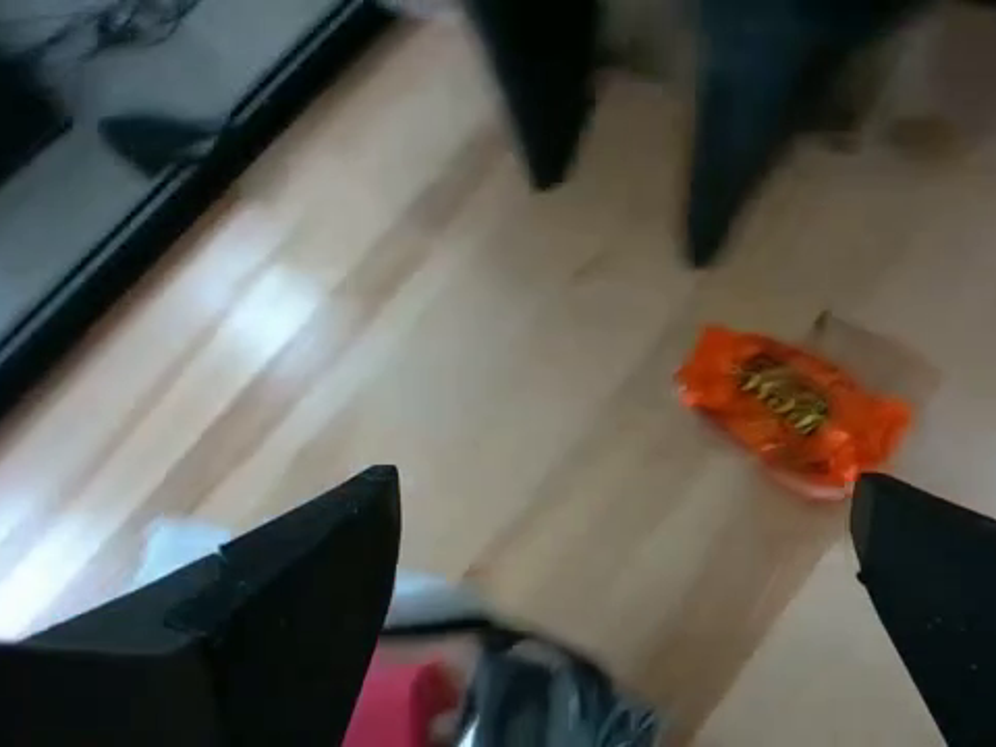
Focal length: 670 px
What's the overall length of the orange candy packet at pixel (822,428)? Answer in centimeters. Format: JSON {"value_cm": 6.9}
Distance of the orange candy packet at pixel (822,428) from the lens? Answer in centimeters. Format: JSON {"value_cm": 21.5}
